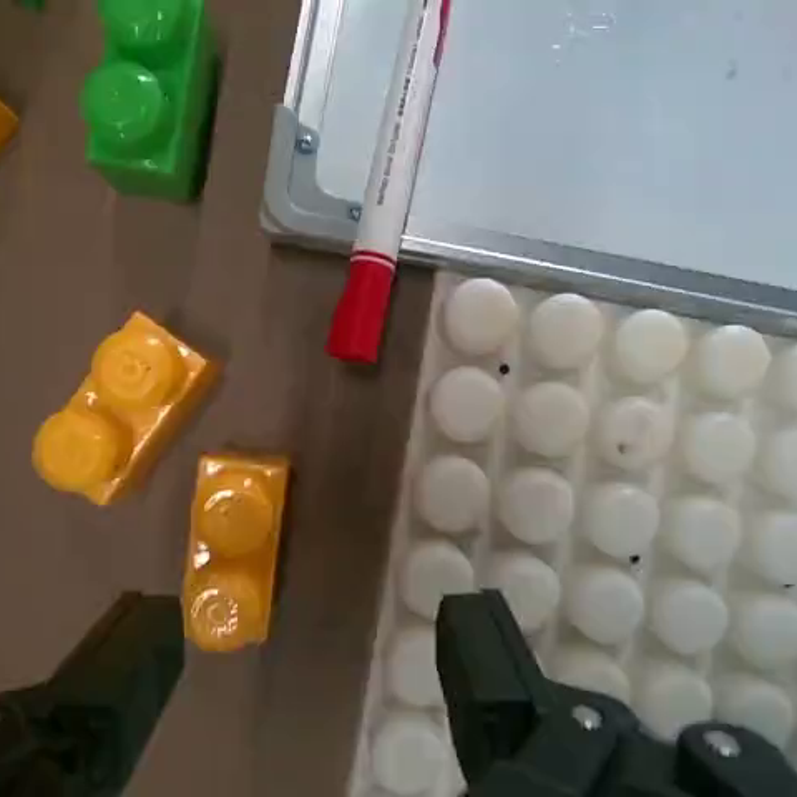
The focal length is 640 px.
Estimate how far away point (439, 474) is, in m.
0.224
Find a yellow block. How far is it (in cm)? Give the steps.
Location: (233, 548)
Opposite edges: (221, 652), (245, 456)
Apparent span = √((245 - 221)² + (652 - 456)²) = 197 px
Actual span ≈ 6.5 cm
Distance from the camera = focal length · actual span / apparent span = 640 · 6.5 / 197 = 21.1 cm
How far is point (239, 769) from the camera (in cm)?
26.0
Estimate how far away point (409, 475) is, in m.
0.238
